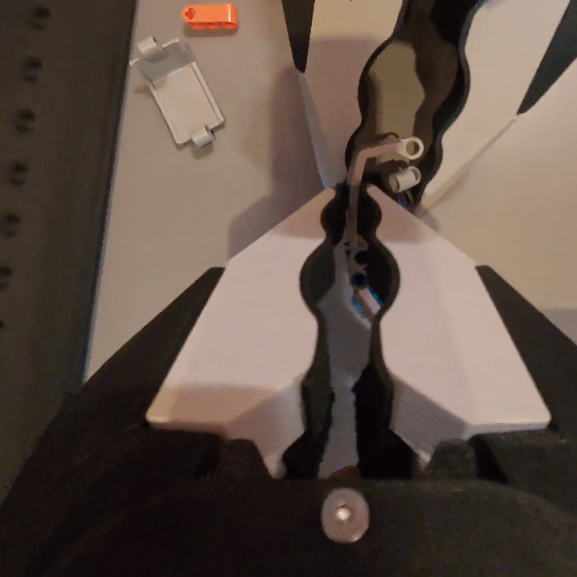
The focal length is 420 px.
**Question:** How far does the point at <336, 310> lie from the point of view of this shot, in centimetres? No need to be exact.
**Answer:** 19 cm

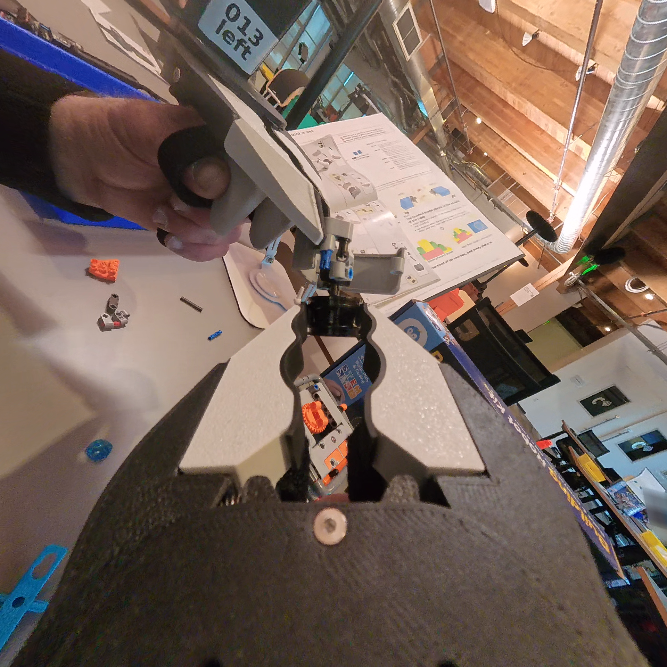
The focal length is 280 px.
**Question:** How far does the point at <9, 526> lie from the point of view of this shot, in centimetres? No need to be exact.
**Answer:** 17 cm

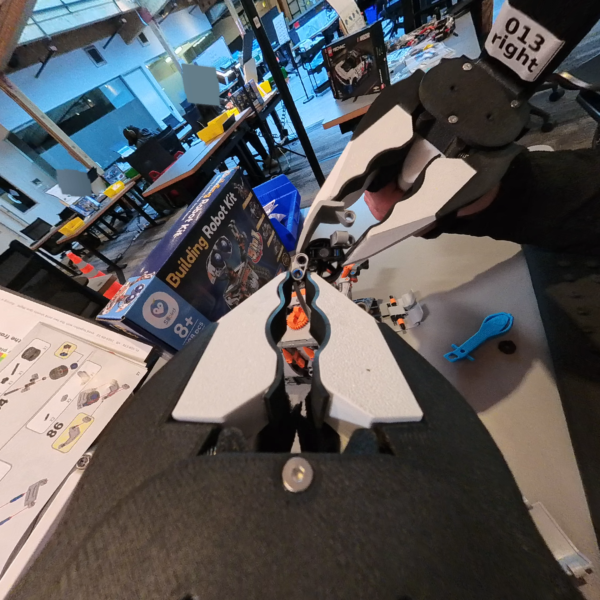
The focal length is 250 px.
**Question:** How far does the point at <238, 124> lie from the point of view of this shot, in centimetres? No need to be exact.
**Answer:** 241 cm

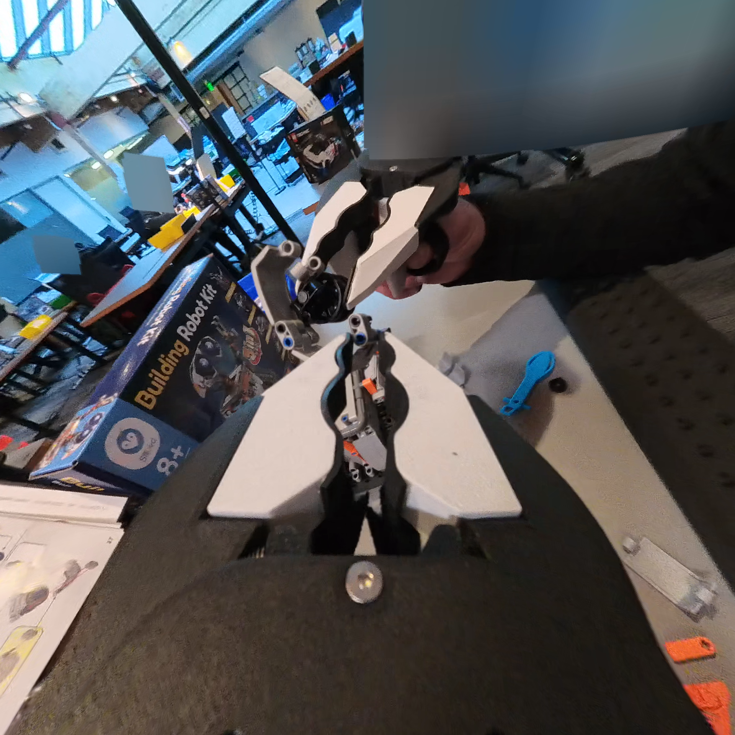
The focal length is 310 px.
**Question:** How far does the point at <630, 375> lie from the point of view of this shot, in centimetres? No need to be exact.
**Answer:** 28 cm

